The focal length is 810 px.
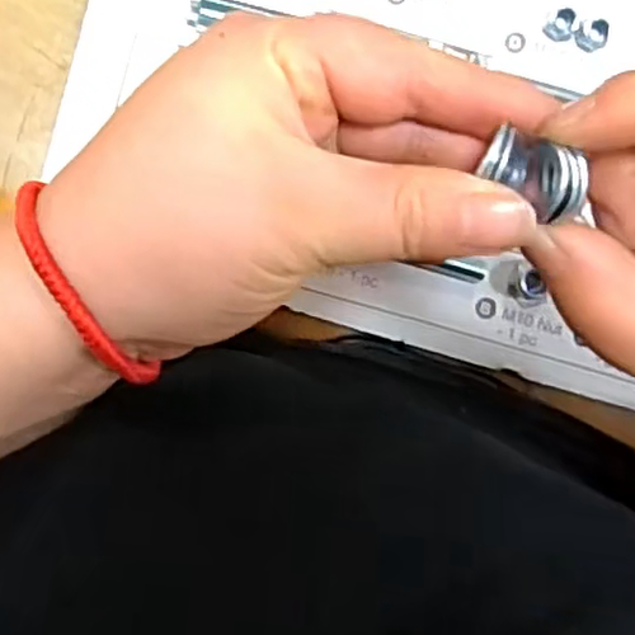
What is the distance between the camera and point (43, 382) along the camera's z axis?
0.663 feet

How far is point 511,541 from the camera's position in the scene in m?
0.227

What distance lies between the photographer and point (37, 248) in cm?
18.0

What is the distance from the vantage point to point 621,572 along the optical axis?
22.6 cm

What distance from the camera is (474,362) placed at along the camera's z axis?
1.180 ft

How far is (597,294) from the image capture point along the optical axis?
7.57 inches

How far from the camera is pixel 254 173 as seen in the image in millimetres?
178

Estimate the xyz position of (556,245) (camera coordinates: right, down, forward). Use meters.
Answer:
(0.054, -0.018, 0.192)

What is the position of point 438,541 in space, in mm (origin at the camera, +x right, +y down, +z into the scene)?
(30, 56, 223)

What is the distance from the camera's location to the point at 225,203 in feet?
0.578

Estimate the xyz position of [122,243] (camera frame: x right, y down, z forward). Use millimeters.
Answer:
(-44, -17, 176)

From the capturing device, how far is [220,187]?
0.580 feet
